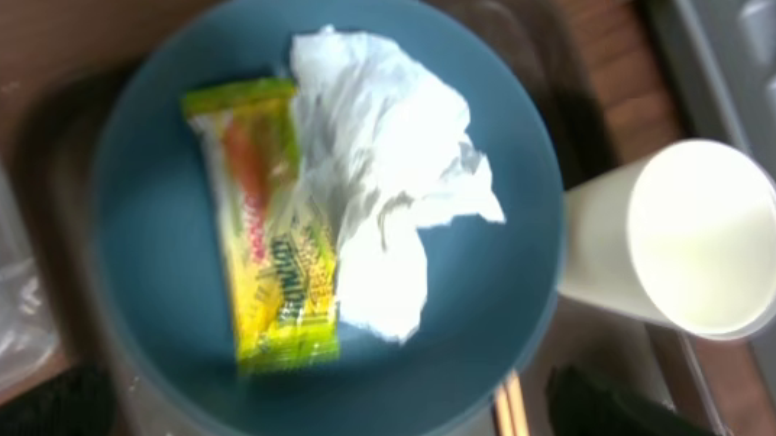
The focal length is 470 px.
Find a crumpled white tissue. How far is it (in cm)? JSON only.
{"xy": [391, 177], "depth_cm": 21.4}
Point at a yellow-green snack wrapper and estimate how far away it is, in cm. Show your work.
Pixel: (268, 235)
Edge pixels: (237, 82), (298, 366)
Size in pixels = sqrt((298 - 237)^2 + (366 - 82)^2) = 290 px
Real size: about 13.6 cm
Depth = focal length * real size / size in pixels = 470 * 13.6 / 290 = 22.0 cm
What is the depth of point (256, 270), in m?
0.213
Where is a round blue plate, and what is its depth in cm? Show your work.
Pixel: (152, 293)
Edge pixels: (156, 52), (493, 389)
Size in pixels = sqrt((493 - 156)^2 + (389 - 52)^2) = 477 px
Real size: about 20.0 cm
Depth = focal length * real size / size in pixels = 470 * 20.0 / 477 = 19.7 cm
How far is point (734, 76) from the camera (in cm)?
24.9
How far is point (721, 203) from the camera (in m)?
0.190
